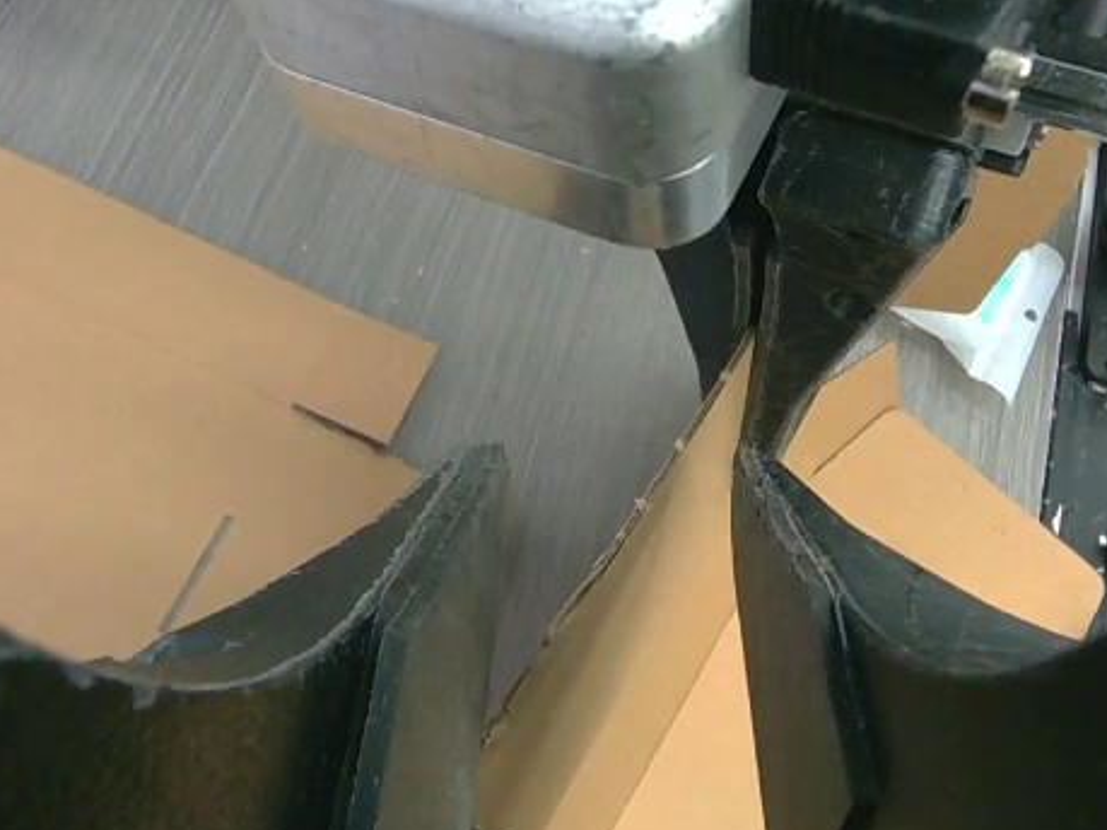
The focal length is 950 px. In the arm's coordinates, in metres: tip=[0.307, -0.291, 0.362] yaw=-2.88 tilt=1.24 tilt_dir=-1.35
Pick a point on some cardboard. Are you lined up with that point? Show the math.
Cardboard: at (121, 425)
Going straight down, the gripper lands at: (615, 463)
Offset right in the image ≈ -0.208 m
Offset up in the image ≈ 0.094 m
Image right, in the arm's axes = (cos(yaw), sin(yaw)) = (cos(-2.88), sin(-2.88)) = (-0.966, -0.259)
Image up, in the arm's axes = (-sin(yaw), cos(yaw)) = (0.259, -0.966)
Move = offset right × image right + offset up × image up = -0.208 × (-0.966, -0.259) + 0.094 × (0.259, -0.966) = (0.225, -0.037) m
Goal = tip + move = (0.307, -0.291) + (0.225, -0.037) = (0.532, -0.328) m
Length of the move = √(0.225² + (-0.037)²) = 0.228 m
Lined up (within 0.02 m)? 0.228 ≥ 0.02, so no
